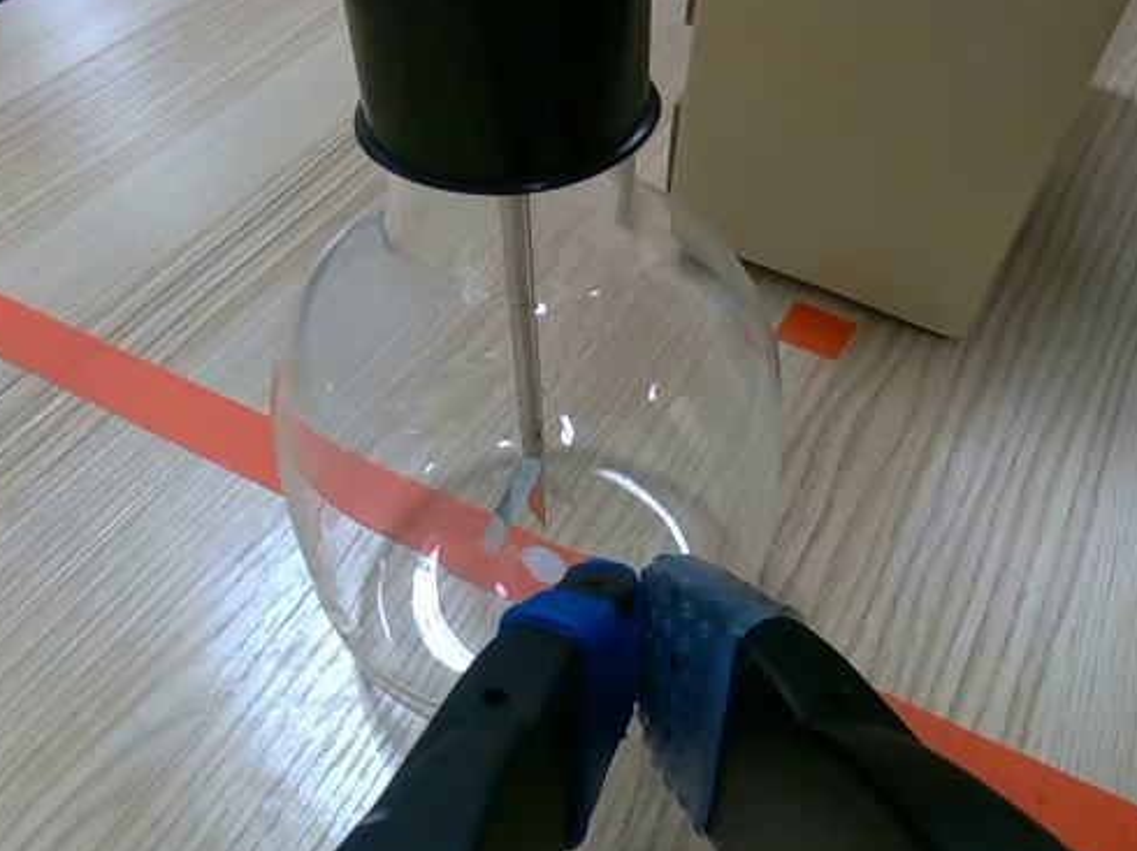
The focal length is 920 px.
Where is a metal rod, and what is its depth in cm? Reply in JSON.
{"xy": [516, 207], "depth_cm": 11.4}
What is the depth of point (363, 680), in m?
0.200
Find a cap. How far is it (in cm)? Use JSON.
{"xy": [500, 91], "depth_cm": 10.3}
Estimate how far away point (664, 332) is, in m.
0.140
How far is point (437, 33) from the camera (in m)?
0.098
